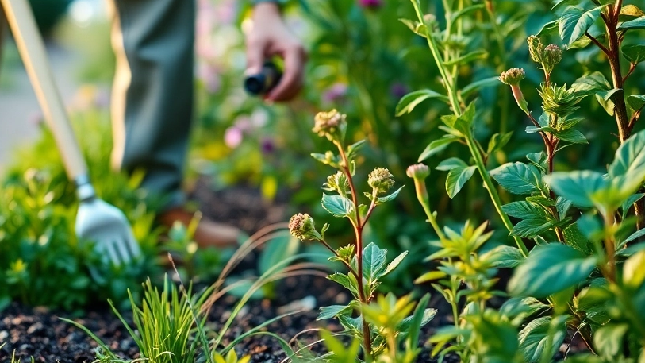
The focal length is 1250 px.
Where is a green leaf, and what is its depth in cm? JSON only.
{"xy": [550, 270], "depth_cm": 139.3}
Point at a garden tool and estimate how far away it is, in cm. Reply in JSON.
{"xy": [53, 109], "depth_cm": 220.3}
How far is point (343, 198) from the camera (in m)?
1.588
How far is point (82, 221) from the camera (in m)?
2.139
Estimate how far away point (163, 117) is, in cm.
250.3
